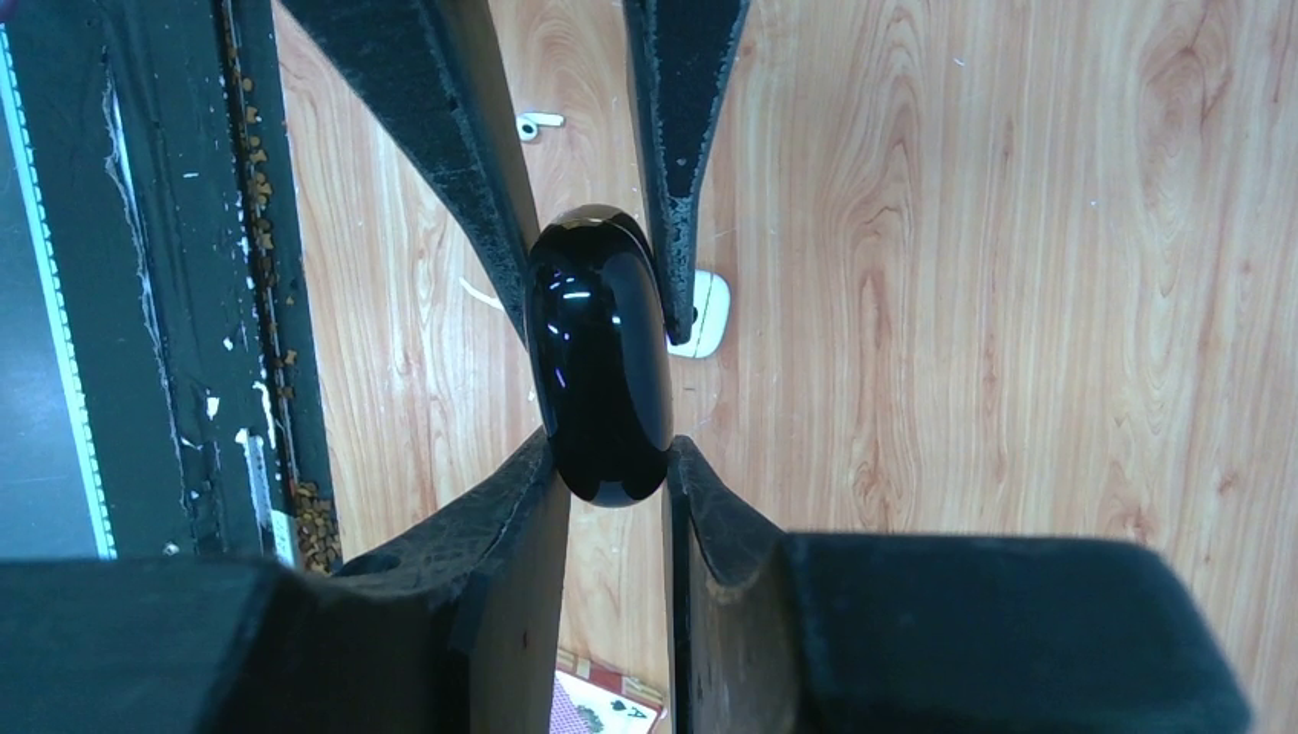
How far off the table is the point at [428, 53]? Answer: Its height is 12.8 inches.
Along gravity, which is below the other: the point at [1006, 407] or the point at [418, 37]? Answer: The point at [1006, 407] is lower.
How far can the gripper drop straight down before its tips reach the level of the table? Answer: The tips are 10.9 inches up.
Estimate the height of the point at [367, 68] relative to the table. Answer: Its height is 12.8 inches.
